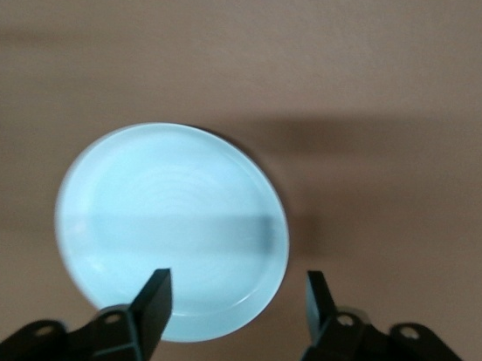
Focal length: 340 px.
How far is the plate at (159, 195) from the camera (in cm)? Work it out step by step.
Actual span ≈ 19.4 cm
Edge pixels: (65, 177), (281, 282)
Apparent span = sqrt((281 - 65)^2 + (282 - 177)^2) = 240 px
Depth = focal length * actual span / apparent span = 340 * 19.4 / 240 = 27.5 cm
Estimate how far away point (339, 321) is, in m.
0.111
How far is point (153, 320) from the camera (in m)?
0.130
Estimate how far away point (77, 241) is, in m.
0.287
